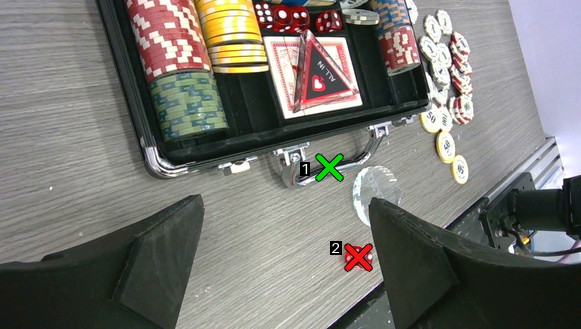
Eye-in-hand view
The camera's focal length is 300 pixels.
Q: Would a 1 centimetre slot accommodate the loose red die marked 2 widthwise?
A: no
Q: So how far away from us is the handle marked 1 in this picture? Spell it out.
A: twenty-seven centimetres
